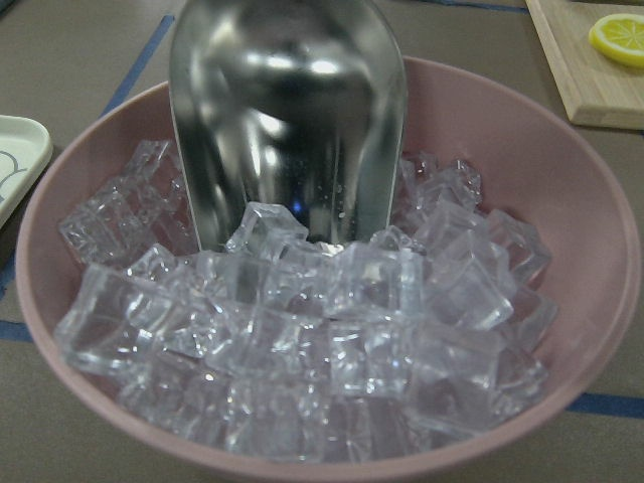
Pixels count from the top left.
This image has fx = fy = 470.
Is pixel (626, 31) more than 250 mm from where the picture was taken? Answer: yep
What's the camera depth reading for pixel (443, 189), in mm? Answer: Looks like 217 mm.
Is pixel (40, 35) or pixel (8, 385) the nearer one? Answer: Pixel (8, 385).
